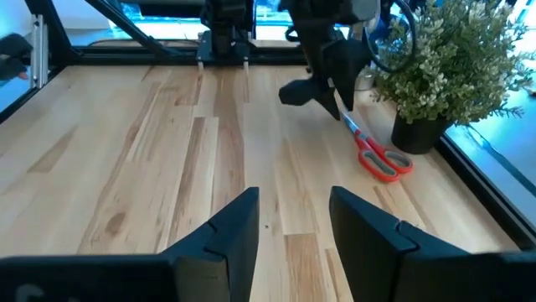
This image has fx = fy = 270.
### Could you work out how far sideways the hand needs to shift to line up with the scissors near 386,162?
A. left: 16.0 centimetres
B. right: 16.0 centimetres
B

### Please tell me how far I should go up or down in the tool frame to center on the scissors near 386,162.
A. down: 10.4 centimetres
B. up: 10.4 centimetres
A

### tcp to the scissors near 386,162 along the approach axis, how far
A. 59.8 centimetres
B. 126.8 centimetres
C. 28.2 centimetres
C

